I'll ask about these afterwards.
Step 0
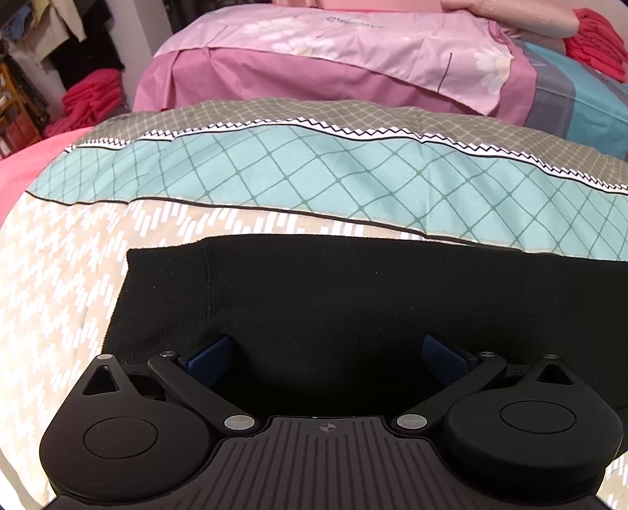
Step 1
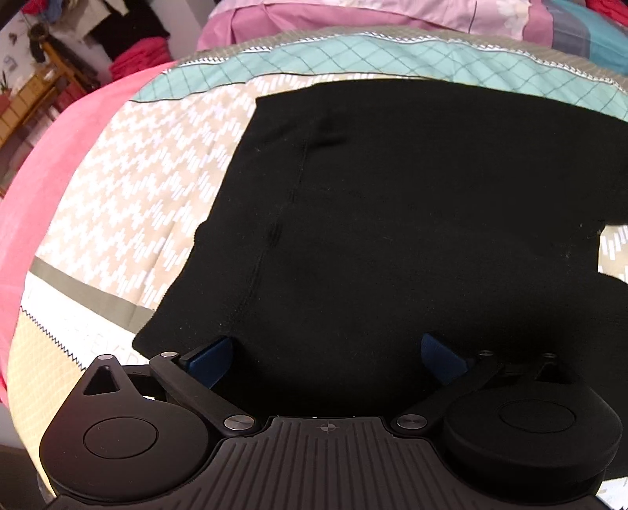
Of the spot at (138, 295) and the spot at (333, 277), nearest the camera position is the spot at (333, 277).
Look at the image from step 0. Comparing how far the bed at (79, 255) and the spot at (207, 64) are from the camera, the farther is the spot at (207, 64).
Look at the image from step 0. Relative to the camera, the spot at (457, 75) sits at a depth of 19.3 inches.
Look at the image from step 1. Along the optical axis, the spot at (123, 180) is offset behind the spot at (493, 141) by 3.5 inches.
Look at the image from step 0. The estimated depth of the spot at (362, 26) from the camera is 22.2 inches.
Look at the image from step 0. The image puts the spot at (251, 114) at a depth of 9.4 inches.
